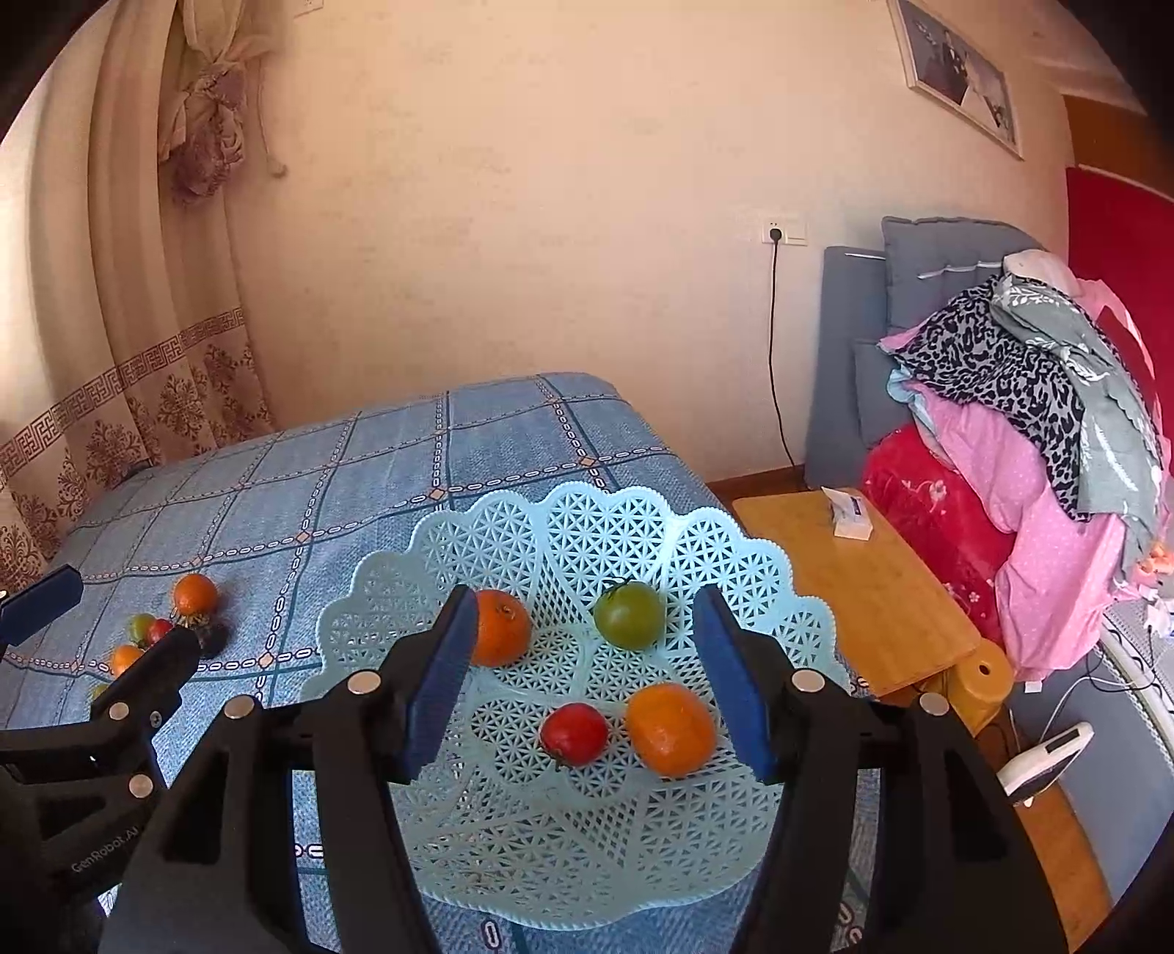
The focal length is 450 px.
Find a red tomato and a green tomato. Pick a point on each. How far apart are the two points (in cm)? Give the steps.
Red tomato: at (574, 734), depth ≈ 15.6 cm
Green tomato: at (629, 615), depth ≈ 20.5 cm
Difference in the image plane ≈ 4.4 cm
Depth difference = 20.5 − 15.6 = 4.9 cm
Straight-line distance = √(difference in the image plane² + depth difference²) = √(4.4² + 4.9²) = 6.6 cm
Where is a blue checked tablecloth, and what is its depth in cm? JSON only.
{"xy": [353, 470], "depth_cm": 41.3}
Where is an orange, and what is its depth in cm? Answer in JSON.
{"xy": [503, 628], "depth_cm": 20.2}
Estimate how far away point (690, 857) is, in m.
0.108
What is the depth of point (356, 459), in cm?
43.7
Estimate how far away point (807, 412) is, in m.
1.439
